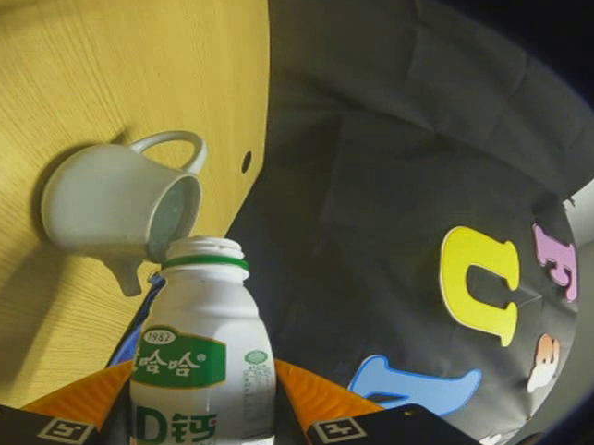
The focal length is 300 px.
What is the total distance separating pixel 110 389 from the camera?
80 mm

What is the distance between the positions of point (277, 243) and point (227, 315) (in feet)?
2.11

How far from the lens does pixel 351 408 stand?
91 mm

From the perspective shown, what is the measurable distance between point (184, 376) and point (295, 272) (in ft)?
2.14

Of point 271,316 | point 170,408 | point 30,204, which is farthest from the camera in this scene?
point 271,316

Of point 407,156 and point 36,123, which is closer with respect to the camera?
point 36,123

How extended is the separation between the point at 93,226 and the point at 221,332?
0.08m

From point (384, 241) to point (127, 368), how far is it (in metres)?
0.73

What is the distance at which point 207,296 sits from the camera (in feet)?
0.35

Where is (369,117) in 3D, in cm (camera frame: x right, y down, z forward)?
(23.7, -34.3, 83.2)

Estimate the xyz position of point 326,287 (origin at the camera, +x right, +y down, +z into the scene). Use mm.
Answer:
(77, 171, 727)

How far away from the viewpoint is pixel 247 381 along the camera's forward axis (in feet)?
0.31

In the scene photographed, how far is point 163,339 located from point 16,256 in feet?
0.33

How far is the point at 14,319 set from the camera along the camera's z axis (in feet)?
0.34

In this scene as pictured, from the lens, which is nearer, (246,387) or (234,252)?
(246,387)

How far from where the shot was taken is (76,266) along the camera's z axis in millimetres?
160

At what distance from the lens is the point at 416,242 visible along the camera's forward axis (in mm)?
774

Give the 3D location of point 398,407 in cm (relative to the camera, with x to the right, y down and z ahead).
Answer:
(4.4, 6.8, 8.6)

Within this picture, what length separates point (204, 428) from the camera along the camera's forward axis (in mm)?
76

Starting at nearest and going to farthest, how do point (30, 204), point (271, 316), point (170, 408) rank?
point (170, 408)
point (30, 204)
point (271, 316)

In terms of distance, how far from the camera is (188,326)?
0.10 meters
